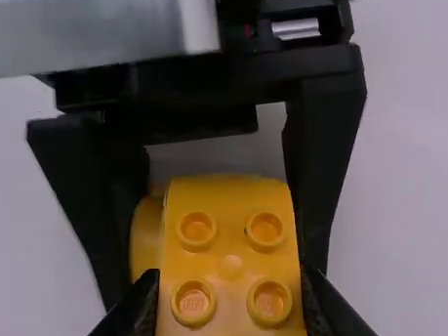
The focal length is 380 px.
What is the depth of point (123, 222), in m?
0.12
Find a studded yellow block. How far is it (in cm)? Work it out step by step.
Location: (229, 321)
Edge pixels: (160, 286), (298, 271)
Size in pixels = √((298 − 160)² + (286 − 271)²) = 139 px
Physical size ≈ 3.1 cm
Distance = focal length × physical size / size in pixels = 380 × 3.1 / 139 = 8.5 cm
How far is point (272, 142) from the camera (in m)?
0.19
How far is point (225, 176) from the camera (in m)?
0.10
